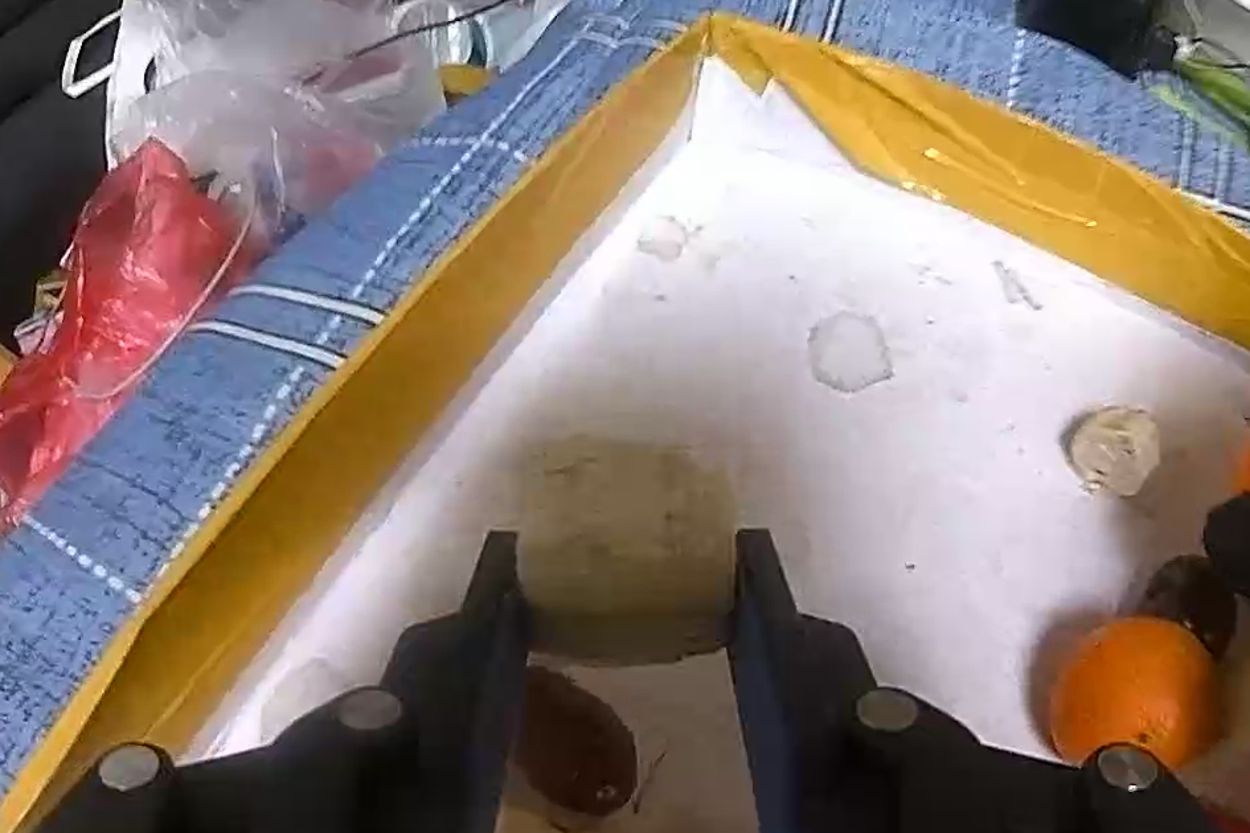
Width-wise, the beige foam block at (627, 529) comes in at 0.03 meters.
